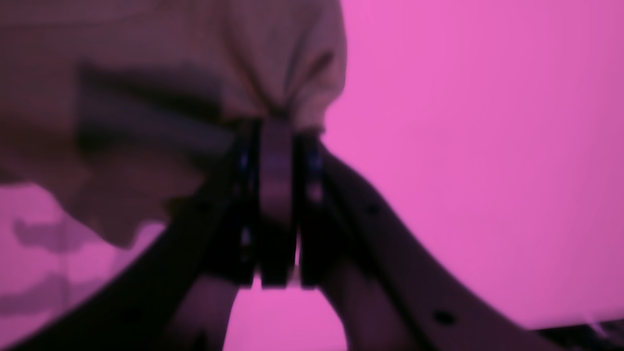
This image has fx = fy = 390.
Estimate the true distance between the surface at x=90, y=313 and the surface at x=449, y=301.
0.054 meters.
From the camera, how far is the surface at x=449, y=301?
0.062 meters.
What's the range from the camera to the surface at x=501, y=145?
0.317 meters.
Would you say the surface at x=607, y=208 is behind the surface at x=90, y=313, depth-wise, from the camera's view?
Yes.
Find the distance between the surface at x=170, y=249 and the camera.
0.069 meters.
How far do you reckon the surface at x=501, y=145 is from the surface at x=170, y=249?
0.305 meters.
